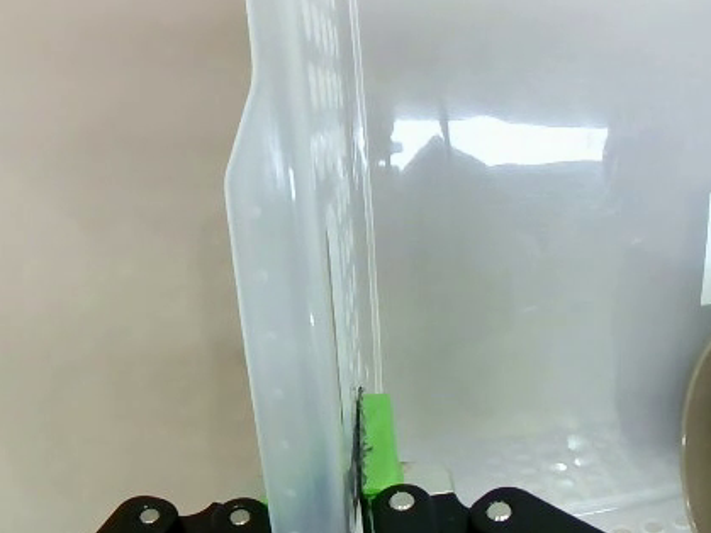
* **the surface at (0, 381) z-depth (m):** 0.20
* **distance from the surface at (0, 381) to the surface at (58, 243) (m):** 0.07
* **the surface at (156, 95) / the surface at (442, 302) distance (m):** 0.10
* **the surface at (518, 78) depth (from camera) (m):** 0.15
